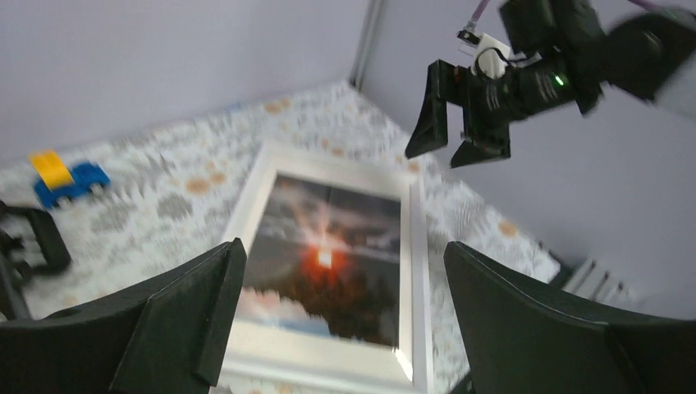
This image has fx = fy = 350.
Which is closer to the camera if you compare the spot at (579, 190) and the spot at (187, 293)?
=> spot at (187, 293)
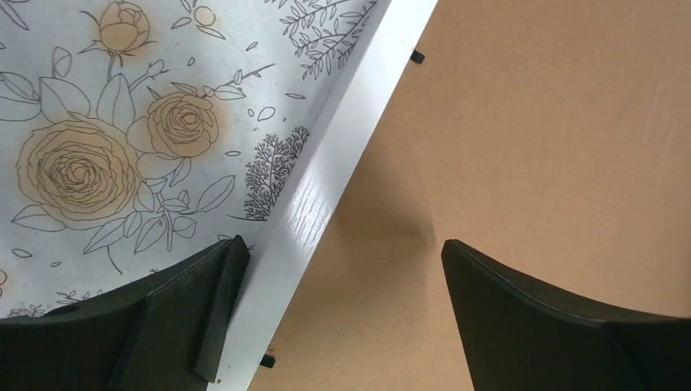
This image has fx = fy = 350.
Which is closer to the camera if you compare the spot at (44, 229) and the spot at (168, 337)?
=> spot at (168, 337)
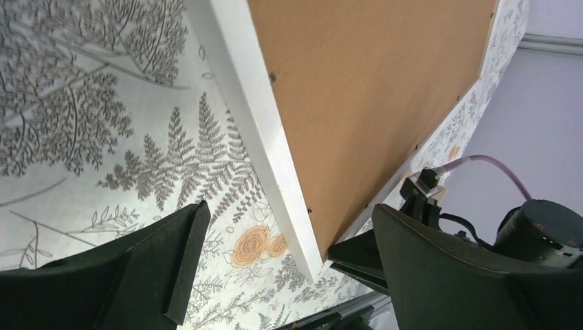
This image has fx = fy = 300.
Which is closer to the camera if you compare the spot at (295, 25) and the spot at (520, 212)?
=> spot at (295, 25)
